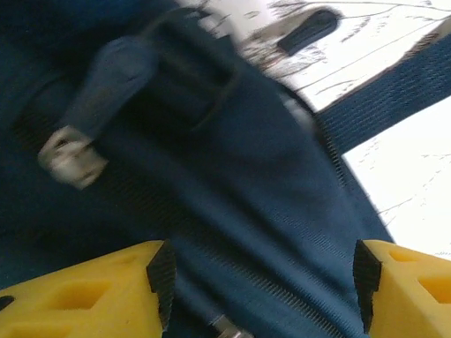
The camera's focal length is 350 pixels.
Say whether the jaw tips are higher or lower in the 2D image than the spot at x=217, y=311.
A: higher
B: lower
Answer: A
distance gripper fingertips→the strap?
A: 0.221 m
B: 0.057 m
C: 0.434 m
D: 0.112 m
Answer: D
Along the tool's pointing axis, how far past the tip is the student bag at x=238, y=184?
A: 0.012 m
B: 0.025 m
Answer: B
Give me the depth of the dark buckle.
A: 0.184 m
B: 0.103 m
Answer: B
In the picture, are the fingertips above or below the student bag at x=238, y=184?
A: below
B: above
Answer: A
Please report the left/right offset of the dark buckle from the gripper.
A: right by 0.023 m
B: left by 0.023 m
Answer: B
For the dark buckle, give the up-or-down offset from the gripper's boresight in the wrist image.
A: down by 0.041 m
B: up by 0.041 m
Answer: B
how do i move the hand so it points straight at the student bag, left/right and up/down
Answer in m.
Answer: Left by 0.008 m and up by 0.006 m.
